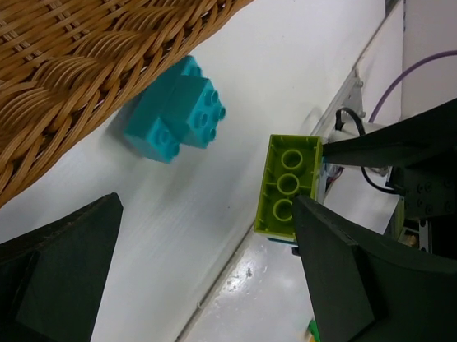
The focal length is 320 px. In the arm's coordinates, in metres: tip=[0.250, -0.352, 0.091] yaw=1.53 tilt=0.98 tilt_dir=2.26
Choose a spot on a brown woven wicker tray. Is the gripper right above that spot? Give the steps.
Brown woven wicker tray: pixel (58, 42)
Where the gripper would land: (107, 166)
Offset right in the image ≈ -0.025 m
Offset up in the image ≈ 0.073 m
Image right, in the arm's axes = (cos(yaw), sin(yaw)) = (cos(1.53), sin(1.53)) = (0.041, 0.999)
Image up, in the arm's axes = (-sin(yaw), cos(yaw)) = (-0.999, 0.041)
Move = offset right · image right + offset up · image up = -0.025 · (0.041, 0.999) + 0.073 · (-0.999, 0.041) = (-0.074, -0.022) m
New position = tip + move = (0.250, -0.352) + (-0.074, -0.022) = (0.176, -0.374) m
Distance to move = √((-0.074)² + (-0.022)²) = 0.077 m
Lined up (within 0.02 m)? 0.077 ≥ 0.02, so no
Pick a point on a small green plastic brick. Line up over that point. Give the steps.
Small green plastic brick: pixel (292, 169)
Where the gripper would land: (107, 166)
Offset right in the image ≈ 0.067 m
Offset up in the image ≈ 0.001 m
Image right, in the arm's axes = (cos(yaw), sin(yaw)) = (cos(1.53), sin(1.53)) = (0.041, 0.999)
Image up, in the arm's axes = (-sin(yaw), cos(yaw)) = (-0.999, 0.041)
Move = offset right · image right + offset up · image up = 0.067 · (0.041, 0.999) + 0.001 · (-0.999, 0.041) = (0.002, 0.067) m
New position = tip + move = (0.250, -0.352) + (0.002, 0.067) = (0.252, -0.285) m
Distance to move = √(0.002² + 0.067²) = 0.067 m
Lined up already (within 0.02 m)? 0.067 ≥ 0.02, so no
